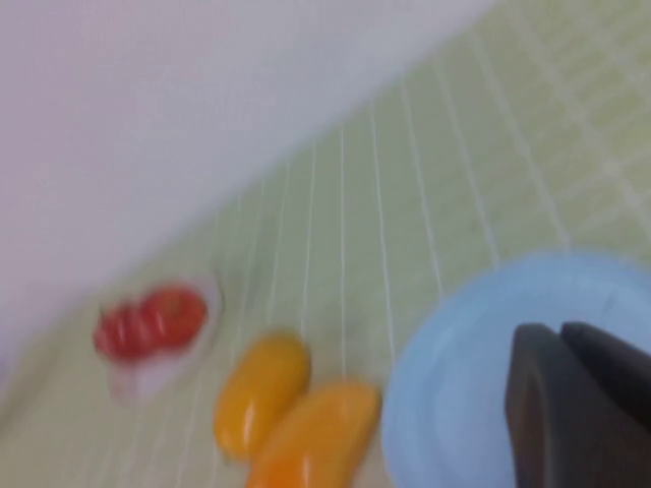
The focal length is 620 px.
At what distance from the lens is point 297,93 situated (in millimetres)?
885

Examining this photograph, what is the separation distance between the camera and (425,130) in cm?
72.7

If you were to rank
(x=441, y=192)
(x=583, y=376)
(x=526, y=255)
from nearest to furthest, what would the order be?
1. (x=583, y=376)
2. (x=526, y=255)
3. (x=441, y=192)

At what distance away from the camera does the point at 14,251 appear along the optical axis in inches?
41.78

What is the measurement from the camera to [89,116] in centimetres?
89.4

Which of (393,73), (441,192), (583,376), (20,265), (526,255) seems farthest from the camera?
(20,265)

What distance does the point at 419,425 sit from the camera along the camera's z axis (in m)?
0.415

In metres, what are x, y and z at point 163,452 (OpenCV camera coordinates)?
(-0.167, 0.205, 0.649)

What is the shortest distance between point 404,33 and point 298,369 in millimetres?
531

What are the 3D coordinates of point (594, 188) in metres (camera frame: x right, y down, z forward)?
(0.202, -0.051, 0.463)

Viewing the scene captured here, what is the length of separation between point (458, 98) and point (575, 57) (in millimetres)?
149

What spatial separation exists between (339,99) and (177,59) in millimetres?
231

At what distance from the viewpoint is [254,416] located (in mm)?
465

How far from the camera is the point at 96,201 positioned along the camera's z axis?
1.000 meters

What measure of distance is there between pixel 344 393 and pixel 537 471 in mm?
404

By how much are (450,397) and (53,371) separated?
0.917m

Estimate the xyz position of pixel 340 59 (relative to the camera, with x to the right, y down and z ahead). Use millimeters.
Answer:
(23, -273, 855)

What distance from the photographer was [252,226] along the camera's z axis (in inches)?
36.41

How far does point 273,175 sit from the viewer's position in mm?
1006

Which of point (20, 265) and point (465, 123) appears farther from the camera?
point (20, 265)

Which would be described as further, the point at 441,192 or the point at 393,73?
the point at 393,73

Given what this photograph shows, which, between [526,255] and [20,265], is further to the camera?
[20,265]

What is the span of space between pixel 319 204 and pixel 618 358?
712 mm
